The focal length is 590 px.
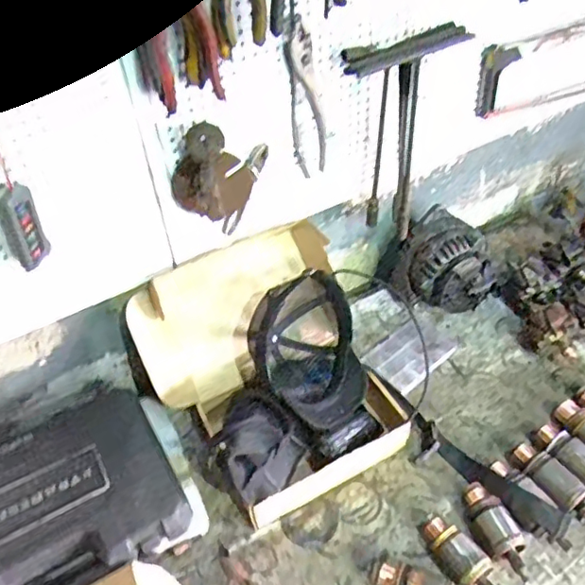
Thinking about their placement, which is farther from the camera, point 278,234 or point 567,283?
point 567,283

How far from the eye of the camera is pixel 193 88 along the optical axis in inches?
28.86

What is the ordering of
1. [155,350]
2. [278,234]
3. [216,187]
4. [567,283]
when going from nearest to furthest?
[216,187]
[155,350]
[278,234]
[567,283]

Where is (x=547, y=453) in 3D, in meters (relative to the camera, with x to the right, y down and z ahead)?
(0.376, 0.237, 0.875)

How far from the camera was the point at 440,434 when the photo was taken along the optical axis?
3.117 feet

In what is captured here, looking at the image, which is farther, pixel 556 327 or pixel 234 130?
pixel 556 327

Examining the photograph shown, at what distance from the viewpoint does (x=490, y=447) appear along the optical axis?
36.28 inches

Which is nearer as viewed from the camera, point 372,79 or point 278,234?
point 372,79

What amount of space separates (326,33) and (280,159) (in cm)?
18.2

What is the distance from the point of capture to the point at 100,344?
0.969 m

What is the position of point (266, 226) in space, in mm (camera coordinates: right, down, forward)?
(-42, -105, 941)

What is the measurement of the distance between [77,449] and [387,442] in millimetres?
465

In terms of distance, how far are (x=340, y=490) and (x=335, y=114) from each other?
0.557m

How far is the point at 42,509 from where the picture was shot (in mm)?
822

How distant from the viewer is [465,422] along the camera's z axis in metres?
0.970

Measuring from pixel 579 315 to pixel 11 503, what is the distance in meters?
0.951

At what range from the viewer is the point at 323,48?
0.800m

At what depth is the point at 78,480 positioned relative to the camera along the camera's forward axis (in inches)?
33.27

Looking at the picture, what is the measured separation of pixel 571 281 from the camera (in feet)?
3.667

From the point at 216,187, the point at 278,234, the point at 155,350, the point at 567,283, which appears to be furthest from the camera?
the point at 567,283

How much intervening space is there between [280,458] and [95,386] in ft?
1.238

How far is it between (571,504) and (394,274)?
486mm

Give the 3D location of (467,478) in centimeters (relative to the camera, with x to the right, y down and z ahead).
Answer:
(26.2, 27.9, 89.0)
